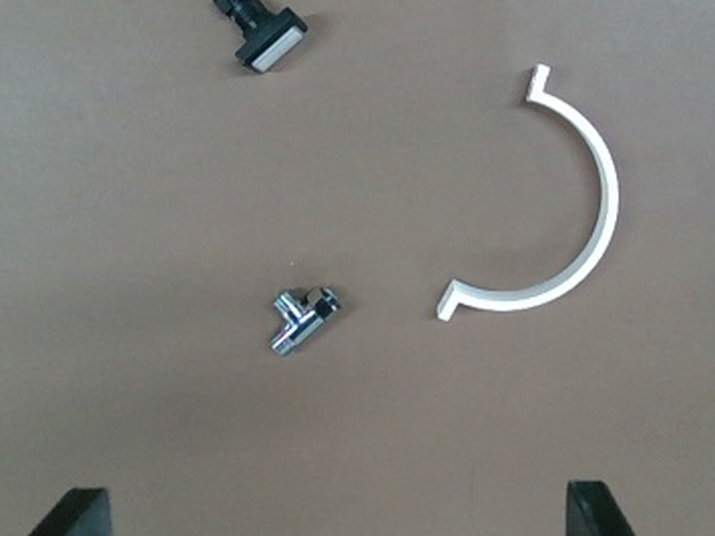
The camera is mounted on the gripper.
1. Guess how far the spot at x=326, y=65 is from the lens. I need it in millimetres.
555
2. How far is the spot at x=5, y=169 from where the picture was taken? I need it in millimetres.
592
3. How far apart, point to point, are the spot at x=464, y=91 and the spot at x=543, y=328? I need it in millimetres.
184
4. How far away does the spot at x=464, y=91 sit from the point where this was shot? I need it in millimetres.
549
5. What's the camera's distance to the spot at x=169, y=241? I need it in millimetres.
592
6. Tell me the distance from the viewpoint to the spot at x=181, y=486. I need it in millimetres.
631
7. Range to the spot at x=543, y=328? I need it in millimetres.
578
